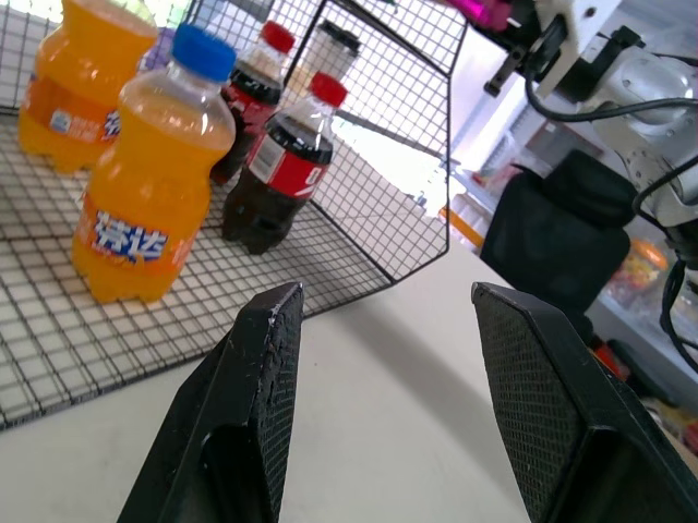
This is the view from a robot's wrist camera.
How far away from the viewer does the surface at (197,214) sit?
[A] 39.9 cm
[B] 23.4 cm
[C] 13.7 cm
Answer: [B]
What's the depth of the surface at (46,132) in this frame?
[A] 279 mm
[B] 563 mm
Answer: [A]
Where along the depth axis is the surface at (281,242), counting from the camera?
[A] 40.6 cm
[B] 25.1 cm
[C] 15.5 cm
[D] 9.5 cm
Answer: [A]
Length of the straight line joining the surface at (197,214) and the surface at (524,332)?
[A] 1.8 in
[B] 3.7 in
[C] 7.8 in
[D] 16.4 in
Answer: [C]
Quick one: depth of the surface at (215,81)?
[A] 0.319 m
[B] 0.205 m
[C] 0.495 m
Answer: [B]
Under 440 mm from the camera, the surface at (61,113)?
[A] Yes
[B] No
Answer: [A]
